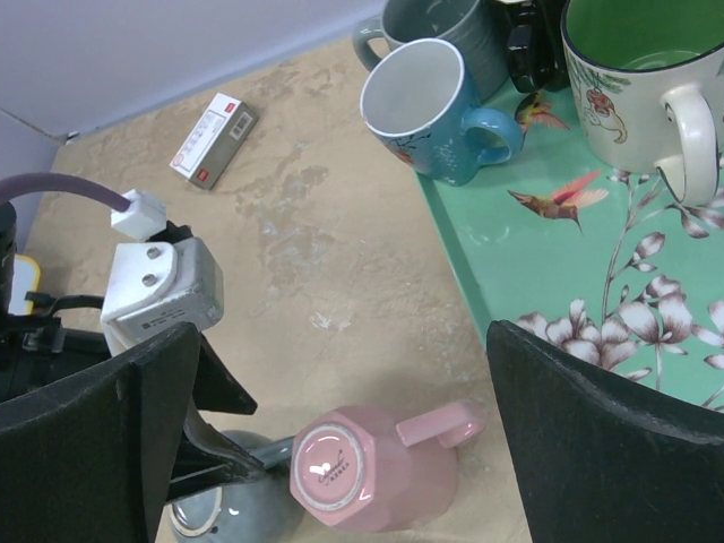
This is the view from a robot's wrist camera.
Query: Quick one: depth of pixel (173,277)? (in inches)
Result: Approximately 8.0 inches.
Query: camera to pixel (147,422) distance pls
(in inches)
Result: Approximately 4.3 inches.
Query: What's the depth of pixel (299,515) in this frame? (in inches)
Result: Approximately 15.1 inches.
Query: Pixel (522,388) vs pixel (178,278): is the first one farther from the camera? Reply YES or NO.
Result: NO.
